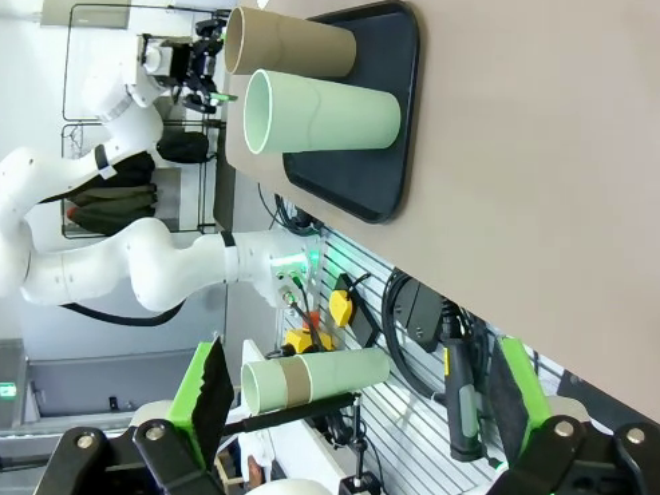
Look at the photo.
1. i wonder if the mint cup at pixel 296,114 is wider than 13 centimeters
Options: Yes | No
No
